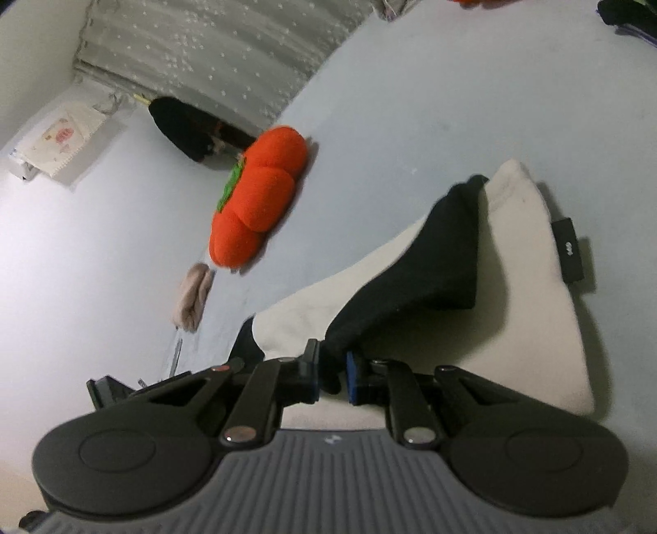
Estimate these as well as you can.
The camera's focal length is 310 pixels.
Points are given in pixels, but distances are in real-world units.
measured distance pixel 270,64 to pixel 205,39: 61.1 cm
black tag position in the image: 569,253
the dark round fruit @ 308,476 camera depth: can't see any dark round fruit
nearer item, pixel 149,113 vs pixel 411,143: pixel 411,143
